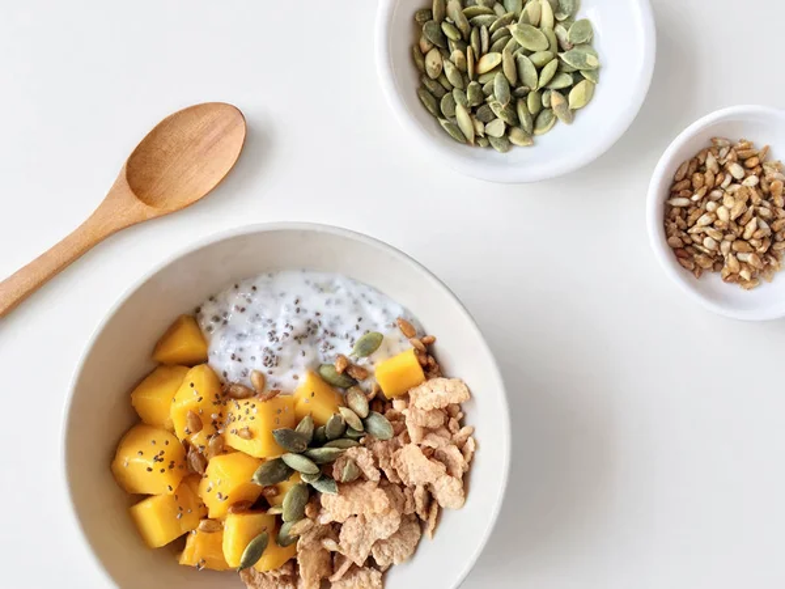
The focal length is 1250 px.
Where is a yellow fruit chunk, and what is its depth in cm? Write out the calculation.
Position in the image: (199, 405)
Edges: (194, 444), (204, 364)
Size in the image = √((204 − 194)² + (444 − 364)²) = 81 px
True size ≈ 2.6 cm
Distance = focal length × true size / size in the image = 1250 × 2.6 / 81 = 40.1 cm
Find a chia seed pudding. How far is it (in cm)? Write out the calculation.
Position in the image: (296, 325)
Edges: (204, 335), (411, 314)
Size in the image = √((411 − 204)² + (335 − 314)²) = 208 px
True size ≈ 7.0 cm
Distance = focal length × true size / size in the image = 1250 × 7.0 / 208 = 42.1 cm
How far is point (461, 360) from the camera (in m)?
0.418
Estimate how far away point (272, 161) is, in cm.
44.8
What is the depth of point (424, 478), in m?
0.408
